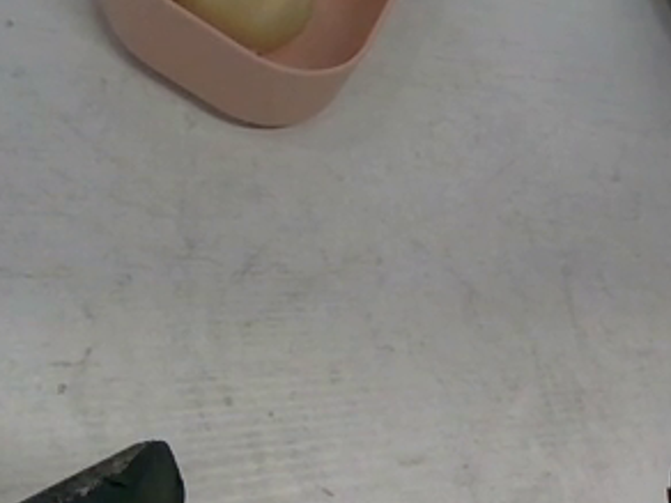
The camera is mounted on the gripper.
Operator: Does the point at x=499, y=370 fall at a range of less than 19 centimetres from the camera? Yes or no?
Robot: no
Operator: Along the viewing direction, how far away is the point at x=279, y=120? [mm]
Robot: Its depth is about 370 millimetres.
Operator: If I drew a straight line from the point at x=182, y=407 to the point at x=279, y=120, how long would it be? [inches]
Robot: roughly 4.9 inches
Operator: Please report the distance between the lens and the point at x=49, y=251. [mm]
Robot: About 317 millimetres from the camera.
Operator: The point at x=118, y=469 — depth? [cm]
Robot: Around 13.2 centimetres.
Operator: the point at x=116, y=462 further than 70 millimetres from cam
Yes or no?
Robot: yes
